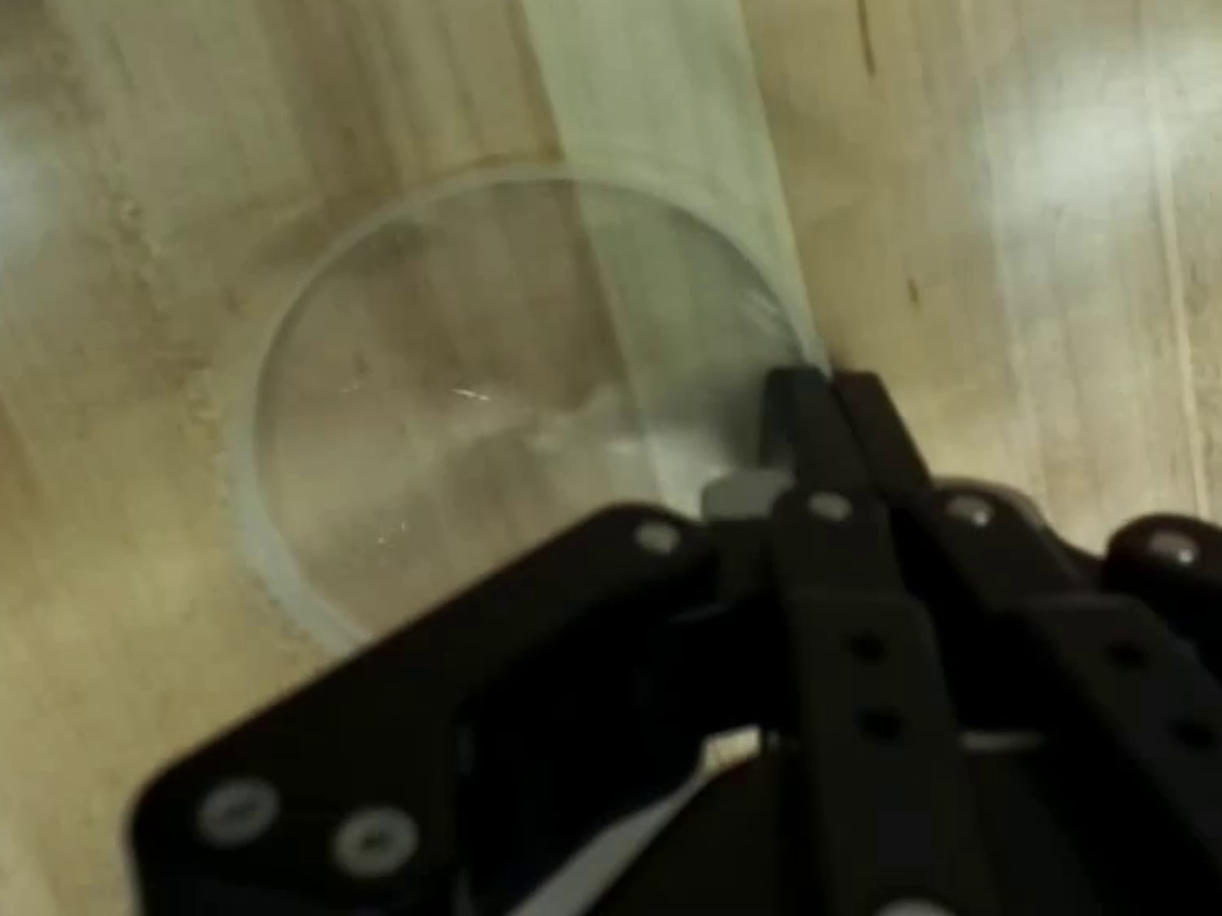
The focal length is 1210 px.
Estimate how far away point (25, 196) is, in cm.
15.4
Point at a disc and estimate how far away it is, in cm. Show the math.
Pixel: (500, 423)
Edge pixels: (241, 483), (748, 261)
Apparent size = sqrt((748 - 241)**2 + (483 - 261)**2) = 553 px
Physical size ~ 7.8 cm
Depth = focal length * physical size / apparent size = 1210 * 7.8 / 553 = 17.1 cm
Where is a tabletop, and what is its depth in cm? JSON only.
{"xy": [1010, 273], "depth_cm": 17.1}
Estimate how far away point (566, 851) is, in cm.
10.8
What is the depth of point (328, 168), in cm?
15.7
